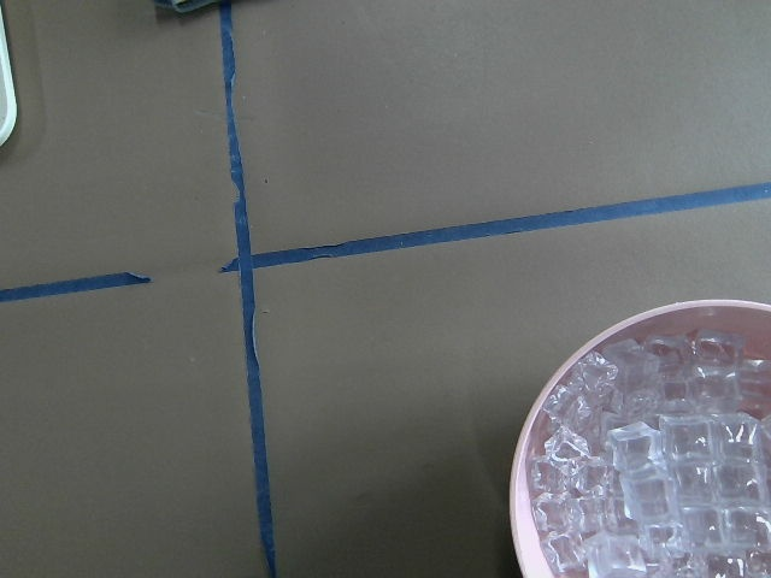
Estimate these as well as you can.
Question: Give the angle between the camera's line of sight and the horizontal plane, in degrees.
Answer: 81°

